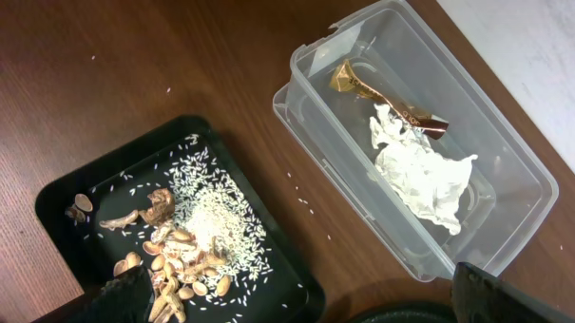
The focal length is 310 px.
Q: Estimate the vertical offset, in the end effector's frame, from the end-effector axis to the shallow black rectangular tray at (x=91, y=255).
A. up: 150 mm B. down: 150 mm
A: B
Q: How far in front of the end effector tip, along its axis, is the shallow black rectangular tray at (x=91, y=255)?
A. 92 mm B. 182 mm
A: B
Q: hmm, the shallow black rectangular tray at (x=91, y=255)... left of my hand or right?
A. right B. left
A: B
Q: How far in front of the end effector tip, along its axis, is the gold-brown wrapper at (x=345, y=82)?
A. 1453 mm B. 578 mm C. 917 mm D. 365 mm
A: D
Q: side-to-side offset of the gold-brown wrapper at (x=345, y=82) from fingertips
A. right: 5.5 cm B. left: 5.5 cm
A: A
